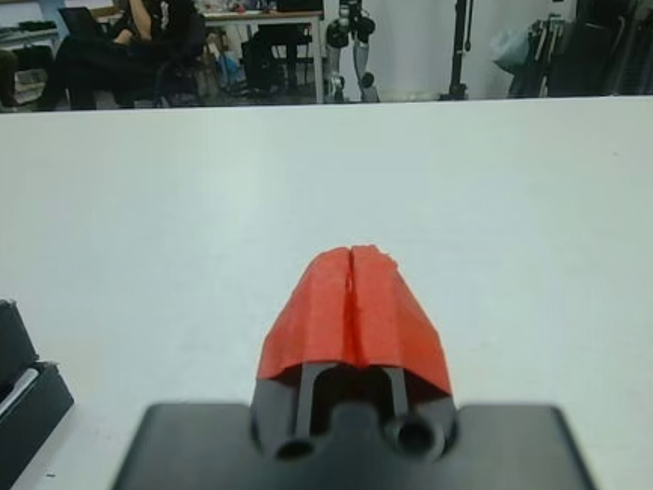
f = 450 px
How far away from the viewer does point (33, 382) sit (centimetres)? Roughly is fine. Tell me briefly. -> From where the picture was taken, point (33, 382) is about 15 centimetres away.
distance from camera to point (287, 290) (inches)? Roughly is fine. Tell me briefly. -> In camera coordinates, point (287, 290) has a depth of 9 inches.
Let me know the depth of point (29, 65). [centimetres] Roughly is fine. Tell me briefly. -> Point (29, 65) appears at a camera distance of 286 centimetres.
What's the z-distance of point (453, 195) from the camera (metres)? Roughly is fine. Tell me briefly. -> The estimated depth of point (453, 195) from the camera is 0.34 metres.
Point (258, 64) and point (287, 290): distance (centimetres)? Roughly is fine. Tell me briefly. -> Measured in 3D, the distance from point (258, 64) to point (287, 290) is 315 centimetres.
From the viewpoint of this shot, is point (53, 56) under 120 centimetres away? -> no
